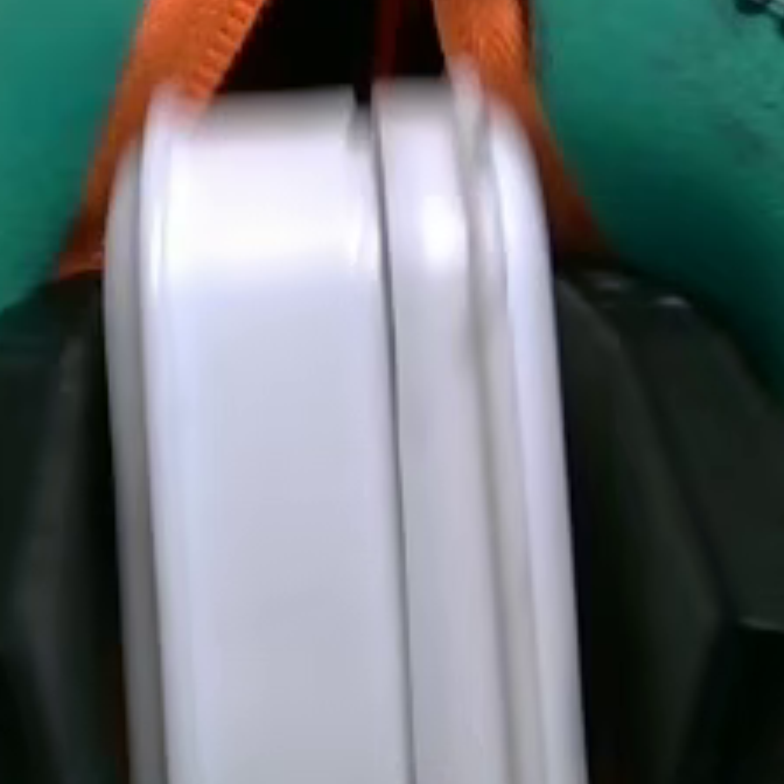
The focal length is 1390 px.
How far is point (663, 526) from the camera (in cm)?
8.3
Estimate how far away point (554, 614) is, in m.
0.089
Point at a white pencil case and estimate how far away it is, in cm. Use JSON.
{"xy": [344, 428], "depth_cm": 9.3}
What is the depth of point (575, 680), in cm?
9.0
